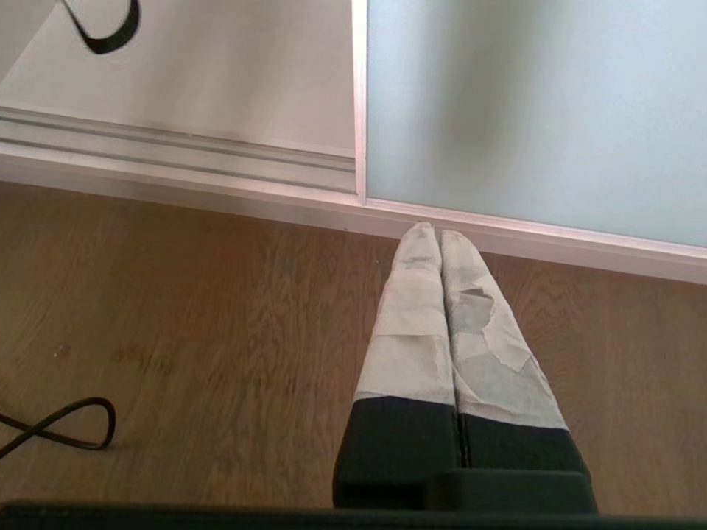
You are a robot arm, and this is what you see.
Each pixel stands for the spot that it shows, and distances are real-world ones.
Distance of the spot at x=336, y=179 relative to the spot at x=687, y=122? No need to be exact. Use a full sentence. The distance of the spot at x=687, y=122 from the spot at x=336, y=179 is about 488 mm.
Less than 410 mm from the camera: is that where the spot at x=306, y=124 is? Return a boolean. false
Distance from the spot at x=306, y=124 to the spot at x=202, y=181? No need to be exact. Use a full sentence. The spot at x=202, y=181 and the spot at x=306, y=124 are 199 mm apart.
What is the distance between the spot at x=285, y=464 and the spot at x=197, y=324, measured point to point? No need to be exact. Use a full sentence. The vector from the spot at x=285, y=464 to the spot at x=197, y=324 has a length of 251 mm.
